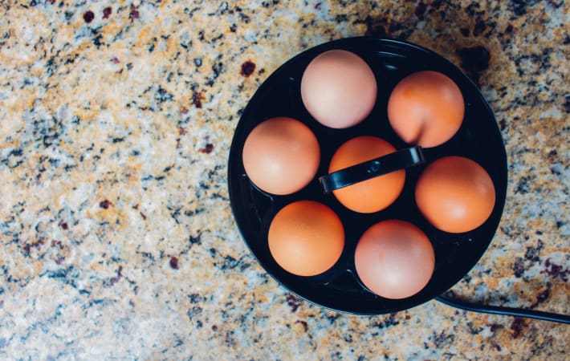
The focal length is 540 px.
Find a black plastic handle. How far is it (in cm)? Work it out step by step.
Location: (372, 168)
Endpoints: (320, 184), (422, 152)
Span in pixels = √((422 − 320)² + (184 − 152)²) = 107 px
Real span ≈ 5.2 cm
Depth = focal length × real span / span in pixels = 540 × 5.2 / 107 = 26.2 cm
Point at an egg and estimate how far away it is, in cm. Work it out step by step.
Location: (394, 259)
Endpoints: (358, 241), (430, 277)
Span in pixels = √((430 − 358)² + (277 − 241)²) = 80 px
Real span ≈ 4.4 cm
Depth = focal length × real span / span in pixels = 540 × 4.4 / 80 = 29.7 cm
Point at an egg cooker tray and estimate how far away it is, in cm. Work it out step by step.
Location: (404, 208)
Endpoints: (259, 261), (476, 87)
Span in pixels = √((476 − 259)² + (261 − 87)²) = 278 px
Real span ≈ 16.2 cm
Depth = focal length × real span / span in pixels = 540 × 16.2 / 278 = 31.5 cm
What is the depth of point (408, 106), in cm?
29.0
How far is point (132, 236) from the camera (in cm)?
36.5
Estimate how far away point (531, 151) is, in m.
0.349
